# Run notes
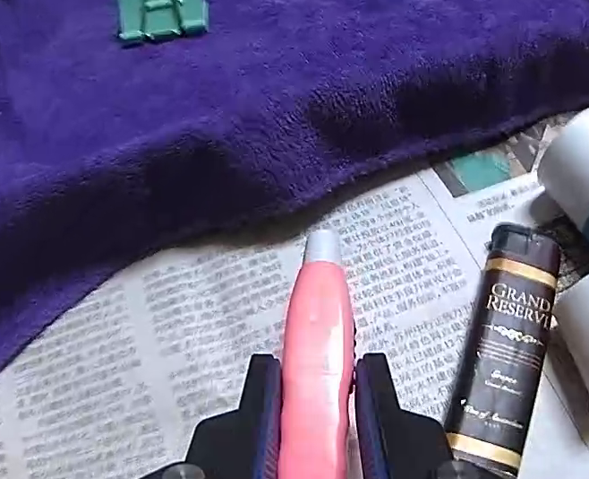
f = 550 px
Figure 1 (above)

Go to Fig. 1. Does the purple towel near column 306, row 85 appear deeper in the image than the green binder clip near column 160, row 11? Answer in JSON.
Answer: {"result": false}
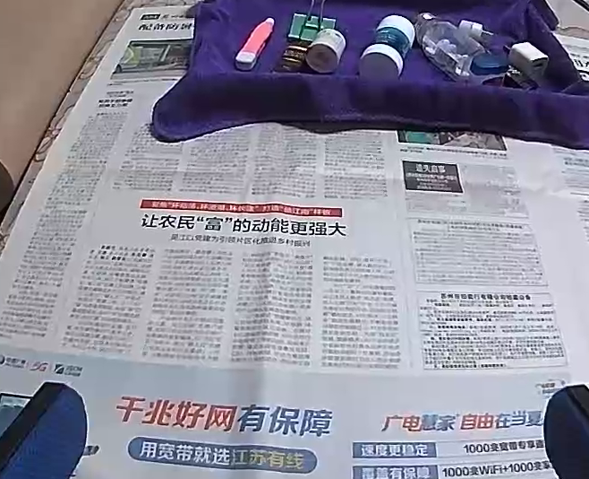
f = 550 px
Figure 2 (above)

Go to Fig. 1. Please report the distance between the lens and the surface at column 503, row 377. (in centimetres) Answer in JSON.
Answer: {"result_cm": 13.4}
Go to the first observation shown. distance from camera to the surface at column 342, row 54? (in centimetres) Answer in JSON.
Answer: {"result_cm": 22.8}
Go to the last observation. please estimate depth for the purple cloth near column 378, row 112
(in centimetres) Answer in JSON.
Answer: {"result_cm": 41.4}
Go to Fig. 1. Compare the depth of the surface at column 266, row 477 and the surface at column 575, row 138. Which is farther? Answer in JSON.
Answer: {"result": "surface at column 575, row 138"}
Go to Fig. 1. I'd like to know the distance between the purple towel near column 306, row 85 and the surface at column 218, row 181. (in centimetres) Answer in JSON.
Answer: {"result_cm": 3.9}
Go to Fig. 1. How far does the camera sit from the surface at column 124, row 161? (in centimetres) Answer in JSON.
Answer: {"result_cm": 15.2}
